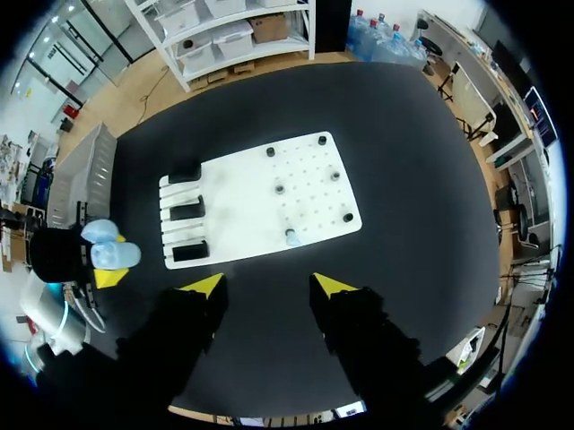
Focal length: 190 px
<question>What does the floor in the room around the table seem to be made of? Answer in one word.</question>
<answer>Wood</answer>
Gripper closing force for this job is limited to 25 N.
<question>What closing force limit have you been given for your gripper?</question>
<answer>25 N</answer>
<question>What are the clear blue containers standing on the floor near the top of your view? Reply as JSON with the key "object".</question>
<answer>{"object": "water jugs"}</answer>
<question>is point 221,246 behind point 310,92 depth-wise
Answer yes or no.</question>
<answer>no</answer>
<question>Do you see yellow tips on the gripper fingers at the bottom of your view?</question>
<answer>Yes, the gripper fingers have yellow tips.</answer>
